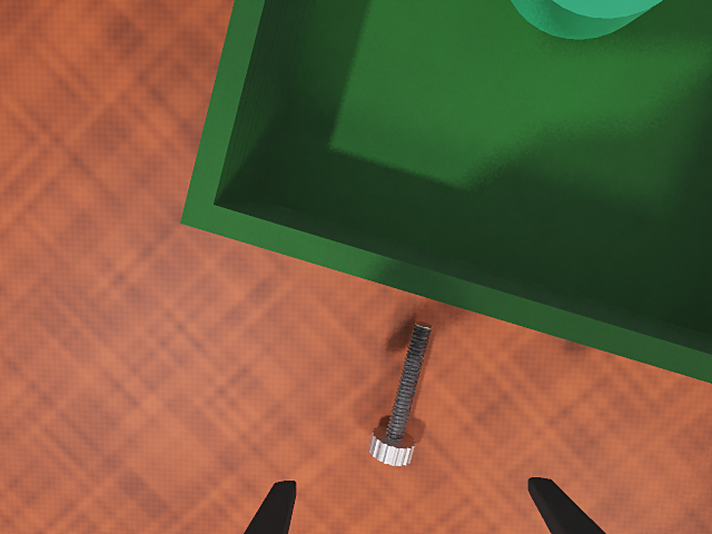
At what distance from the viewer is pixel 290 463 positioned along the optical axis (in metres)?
0.18

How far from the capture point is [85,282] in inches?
6.83

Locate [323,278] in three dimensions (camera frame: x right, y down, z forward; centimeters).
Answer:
(-1.1, 0.4, 17.0)

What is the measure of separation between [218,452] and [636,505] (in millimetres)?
143

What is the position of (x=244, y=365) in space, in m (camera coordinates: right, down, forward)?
(-0.038, 0.033, 0.175)

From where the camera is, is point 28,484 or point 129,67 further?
point 28,484

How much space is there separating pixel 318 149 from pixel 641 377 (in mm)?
127

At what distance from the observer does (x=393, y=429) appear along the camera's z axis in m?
0.17

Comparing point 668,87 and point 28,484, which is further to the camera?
point 28,484

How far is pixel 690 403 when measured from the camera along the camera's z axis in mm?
170

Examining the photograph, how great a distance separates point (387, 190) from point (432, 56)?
4.2 cm

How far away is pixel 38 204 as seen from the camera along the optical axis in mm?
170

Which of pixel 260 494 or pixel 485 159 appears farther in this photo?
pixel 260 494

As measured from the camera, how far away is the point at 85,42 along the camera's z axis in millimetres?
162

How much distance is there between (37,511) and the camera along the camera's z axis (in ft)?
0.61

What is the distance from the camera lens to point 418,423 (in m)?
0.17

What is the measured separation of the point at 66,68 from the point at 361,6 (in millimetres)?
94

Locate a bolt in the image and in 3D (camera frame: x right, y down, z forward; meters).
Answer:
(394, 435), at (0.012, 0.054, 0.167)
